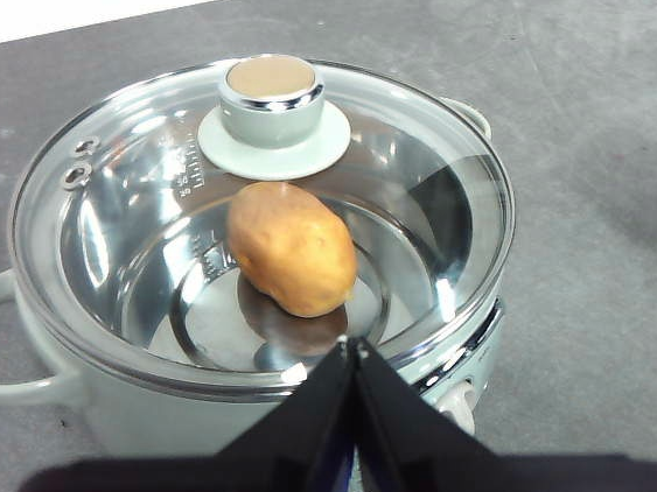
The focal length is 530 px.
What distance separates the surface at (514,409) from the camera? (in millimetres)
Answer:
around 329 mm
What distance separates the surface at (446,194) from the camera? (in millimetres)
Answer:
around 311 mm
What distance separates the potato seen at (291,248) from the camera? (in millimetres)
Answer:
around 287 mm
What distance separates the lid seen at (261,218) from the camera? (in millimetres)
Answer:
around 297 mm
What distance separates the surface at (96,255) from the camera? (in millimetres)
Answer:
around 273 mm
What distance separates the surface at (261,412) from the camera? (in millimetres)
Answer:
around 194 mm
